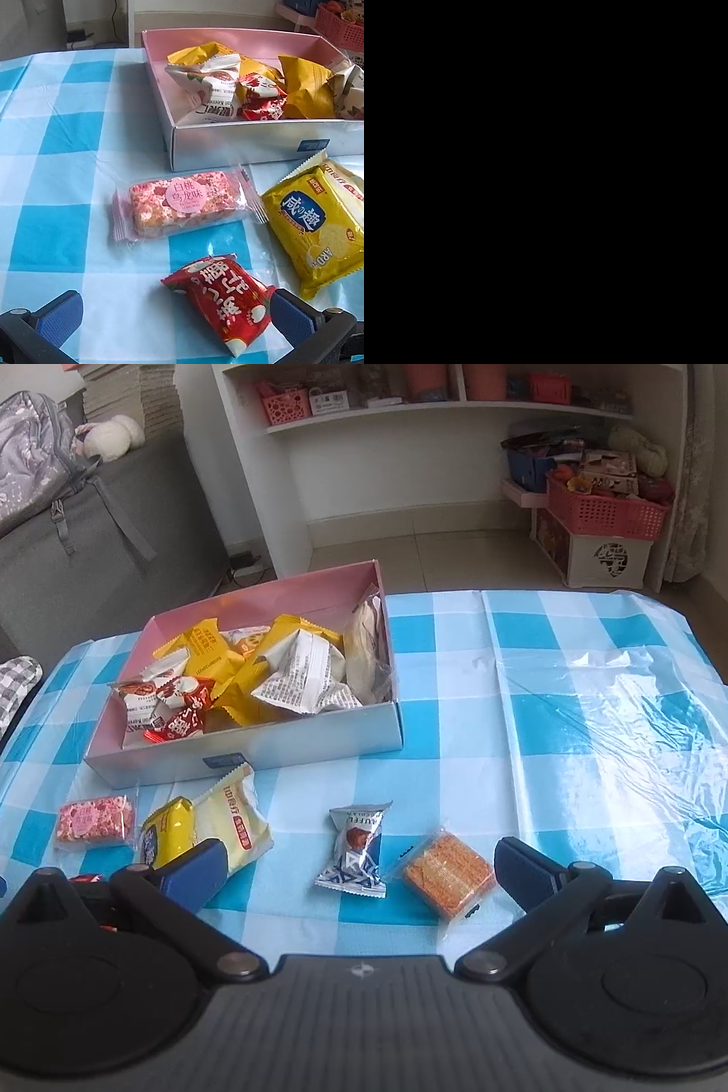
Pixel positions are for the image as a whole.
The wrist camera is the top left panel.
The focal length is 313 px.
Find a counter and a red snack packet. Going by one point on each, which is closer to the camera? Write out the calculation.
Counter: pixel (18, 197), depth ≈ 22.7 cm
Red snack packet: pixel (225, 304), depth ≈ 16.6 cm
Compare the depths: 16.6 < 22.7
Closer to the camera: red snack packet
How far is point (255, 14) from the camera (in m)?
1.13
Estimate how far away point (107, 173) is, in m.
0.25
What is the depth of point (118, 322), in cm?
18.1
